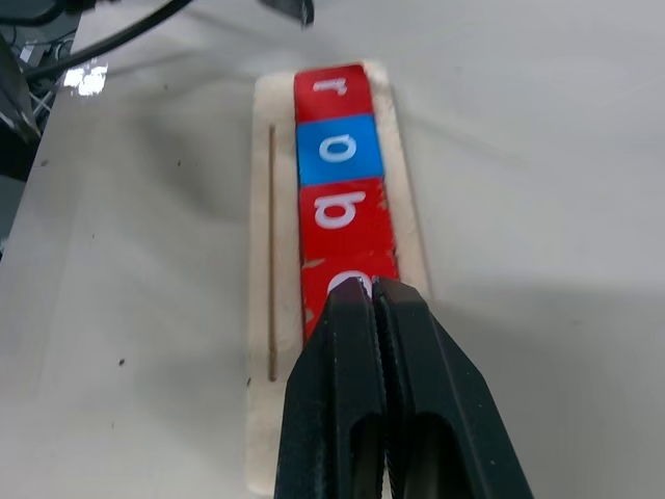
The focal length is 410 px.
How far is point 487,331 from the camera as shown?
0.132 meters

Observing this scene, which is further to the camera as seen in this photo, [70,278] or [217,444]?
[70,278]

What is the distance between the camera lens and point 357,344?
0.223ft

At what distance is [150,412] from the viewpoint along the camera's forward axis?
0.131 metres

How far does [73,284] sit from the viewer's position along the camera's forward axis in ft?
0.512

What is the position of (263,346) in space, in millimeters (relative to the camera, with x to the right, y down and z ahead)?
(-21, 32, 136)

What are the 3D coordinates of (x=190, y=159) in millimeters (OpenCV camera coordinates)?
(-59, -39, 178)

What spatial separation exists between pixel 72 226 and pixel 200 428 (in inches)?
4.02

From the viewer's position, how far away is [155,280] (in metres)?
0.153

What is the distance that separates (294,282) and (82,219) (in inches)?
3.86

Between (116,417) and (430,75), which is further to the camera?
(430,75)

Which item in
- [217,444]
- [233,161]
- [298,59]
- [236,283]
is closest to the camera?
[217,444]

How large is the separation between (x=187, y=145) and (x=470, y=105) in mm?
125

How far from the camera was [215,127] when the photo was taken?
18.5 centimetres

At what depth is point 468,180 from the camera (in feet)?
0.524

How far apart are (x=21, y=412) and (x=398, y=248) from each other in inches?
5.49

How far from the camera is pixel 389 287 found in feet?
0.273

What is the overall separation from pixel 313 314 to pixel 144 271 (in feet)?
0.238

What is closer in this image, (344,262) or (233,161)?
(344,262)

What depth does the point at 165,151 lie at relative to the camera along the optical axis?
18.2 centimetres

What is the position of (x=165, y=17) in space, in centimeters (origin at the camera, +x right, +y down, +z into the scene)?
(-8.8, -12.7, 22.2)

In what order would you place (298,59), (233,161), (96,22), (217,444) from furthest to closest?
(96,22) > (298,59) > (233,161) > (217,444)

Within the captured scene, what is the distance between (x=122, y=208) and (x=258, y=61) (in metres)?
0.097
